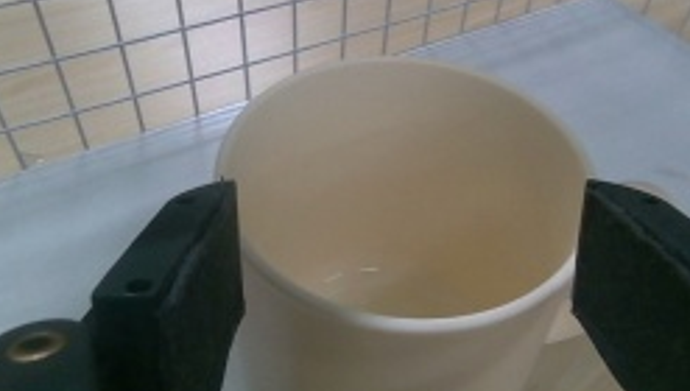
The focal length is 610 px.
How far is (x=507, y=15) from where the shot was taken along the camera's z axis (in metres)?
0.371

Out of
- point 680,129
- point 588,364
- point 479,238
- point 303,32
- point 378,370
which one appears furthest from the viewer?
point 303,32

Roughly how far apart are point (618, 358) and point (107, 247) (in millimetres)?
188

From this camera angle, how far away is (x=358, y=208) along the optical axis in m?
0.191

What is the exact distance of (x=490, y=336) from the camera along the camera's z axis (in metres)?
0.100

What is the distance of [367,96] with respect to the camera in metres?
0.164

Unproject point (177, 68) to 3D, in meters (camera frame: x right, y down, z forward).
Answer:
(-0.088, -0.067, 0.319)

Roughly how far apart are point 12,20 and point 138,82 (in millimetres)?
103

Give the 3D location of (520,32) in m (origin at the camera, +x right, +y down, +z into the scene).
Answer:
(0.099, -0.092, 0.340)

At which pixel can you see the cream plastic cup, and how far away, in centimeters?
(400, 258), 20.6 centimeters

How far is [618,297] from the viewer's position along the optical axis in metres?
0.087

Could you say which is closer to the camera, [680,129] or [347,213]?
[347,213]

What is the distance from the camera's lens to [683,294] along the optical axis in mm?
73

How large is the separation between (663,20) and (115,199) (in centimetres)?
34.3

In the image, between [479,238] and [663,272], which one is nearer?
[663,272]

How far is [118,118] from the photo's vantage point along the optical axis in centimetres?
28.8

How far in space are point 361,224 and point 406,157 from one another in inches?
1.16

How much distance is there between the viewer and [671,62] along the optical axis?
1.075ft
